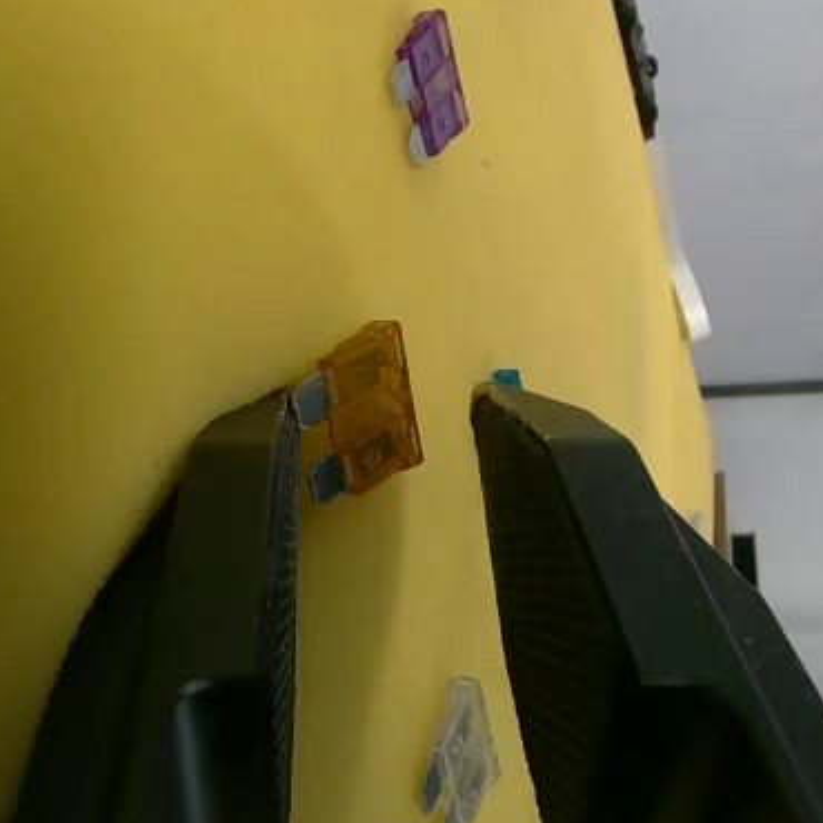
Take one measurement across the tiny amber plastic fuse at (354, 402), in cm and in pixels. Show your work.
Real size ≈ 1.6 cm
Edge pixels: (343, 343), (370, 487)
Apparent size = √((370 − 343)² + (487 − 343)²) = 147 px
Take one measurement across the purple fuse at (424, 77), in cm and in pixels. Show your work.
Real size ≈ 1.8 cm
Edge pixels: (413, 25), (441, 149)
Apparent size = √((441 − 413)² + (149 − 25)²) = 127 px
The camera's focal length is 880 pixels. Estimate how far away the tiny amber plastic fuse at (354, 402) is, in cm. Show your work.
Distance = focal length × real size / apparent size = 880 × 1.6 / 147 = 9.6 cm
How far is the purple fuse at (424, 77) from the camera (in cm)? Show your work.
Distance = focal length × real size / apparent size = 880 × 1.8 / 127 = 12.5 cm
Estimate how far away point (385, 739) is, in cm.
10.5
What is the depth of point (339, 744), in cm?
9.5
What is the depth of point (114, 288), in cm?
7.0
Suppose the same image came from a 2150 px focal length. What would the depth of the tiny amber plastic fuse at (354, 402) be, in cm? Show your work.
Distance = focal length × real size / apparent size = 2150 × 1.6 / 147 = 23.4 cm
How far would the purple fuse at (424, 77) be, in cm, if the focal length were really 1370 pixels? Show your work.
Distance = focal length × real size / apparent size = 1370 × 1.8 / 127 = 19.4 cm
